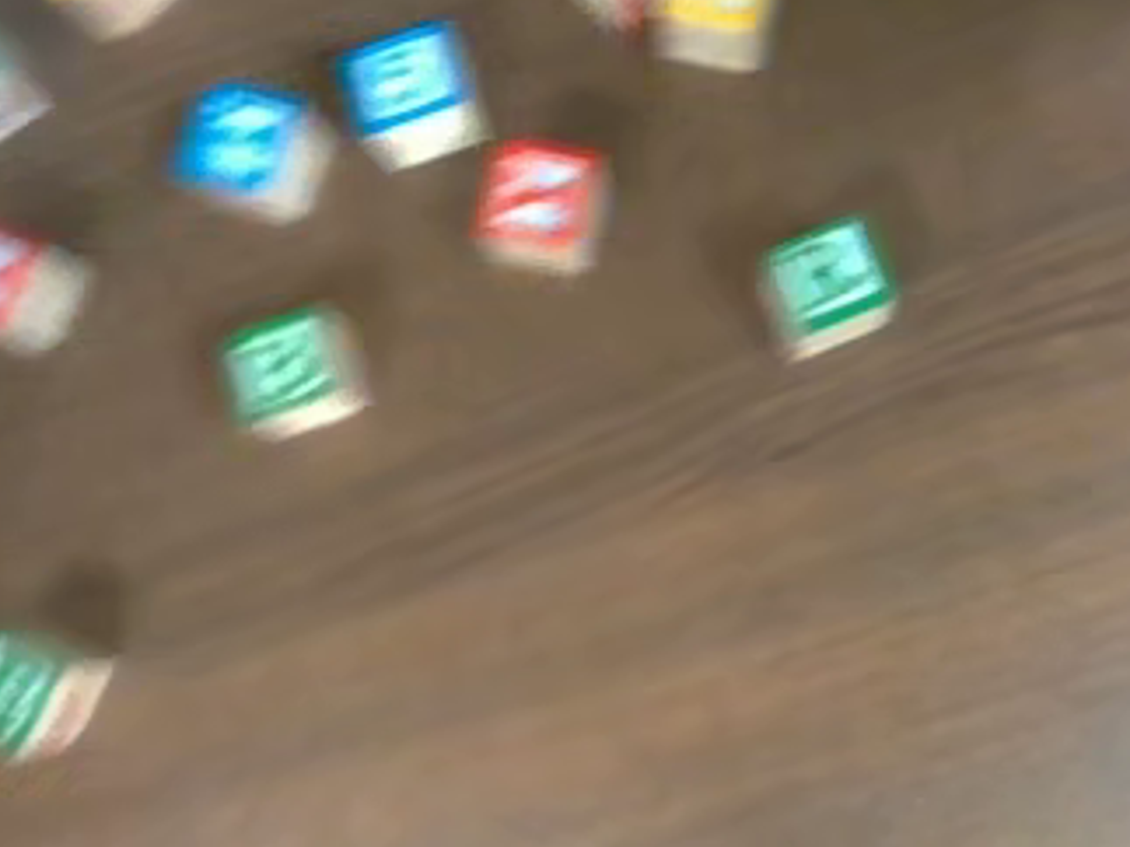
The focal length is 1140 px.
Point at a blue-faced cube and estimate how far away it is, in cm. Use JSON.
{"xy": [407, 75], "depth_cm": 36.4}
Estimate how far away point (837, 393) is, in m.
0.374
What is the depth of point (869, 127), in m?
0.379
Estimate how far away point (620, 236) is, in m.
0.385
